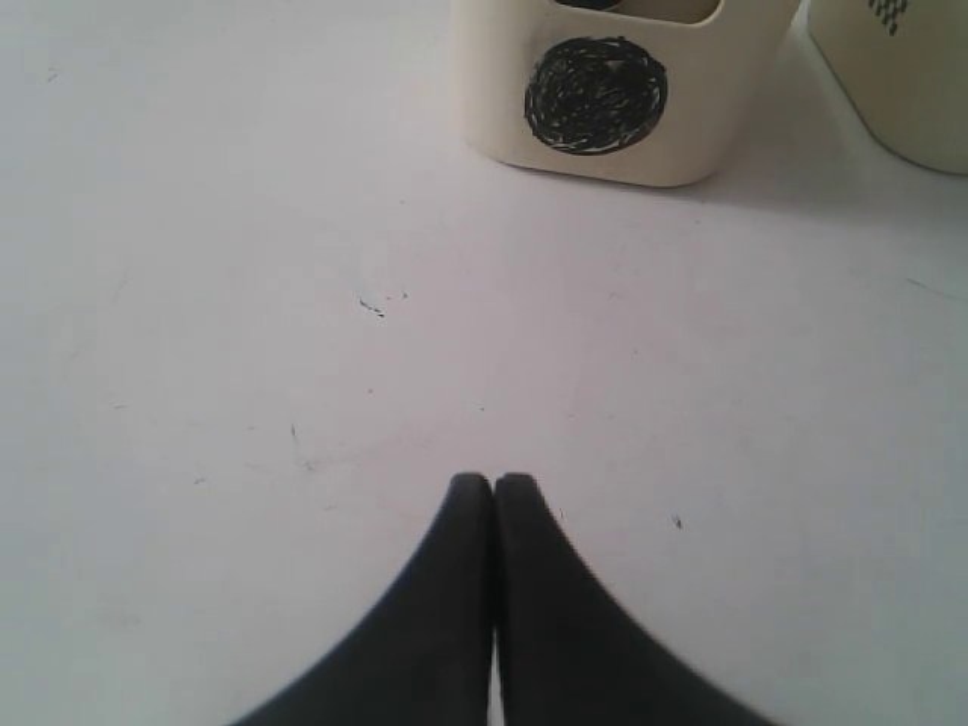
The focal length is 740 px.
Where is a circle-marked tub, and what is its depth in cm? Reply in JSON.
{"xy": [499, 108], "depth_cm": 28.9}
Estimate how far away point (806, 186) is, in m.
0.33
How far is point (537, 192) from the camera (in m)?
0.31
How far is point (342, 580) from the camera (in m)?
0.20
